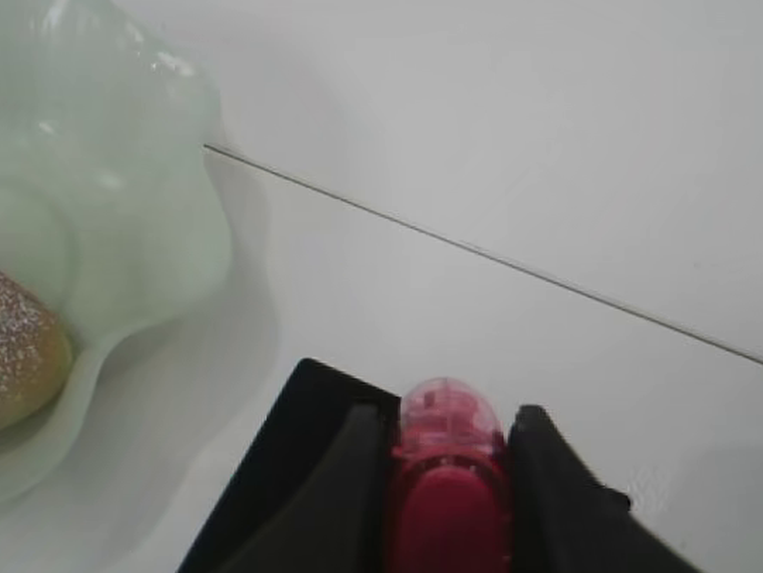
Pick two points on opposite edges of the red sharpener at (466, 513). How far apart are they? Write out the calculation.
True span ≈ 1.8 cm
Edge pixels: (389, 511), (511, 515)
Span in pixels = √((511 - 389)² + (515 - 511)²) = 122 px
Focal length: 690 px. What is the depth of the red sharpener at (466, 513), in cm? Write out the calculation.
Depth = focal length × true span / span in pixels = 690 × 1.8 / 122 = 10.2 cm
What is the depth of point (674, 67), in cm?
35.0
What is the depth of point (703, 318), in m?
0.284
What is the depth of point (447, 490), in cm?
9.6
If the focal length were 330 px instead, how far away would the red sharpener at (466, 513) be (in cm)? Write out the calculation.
Depth = focal length × true span / span in pixels = 330 × 1.8 / 122 = 4.9 cm
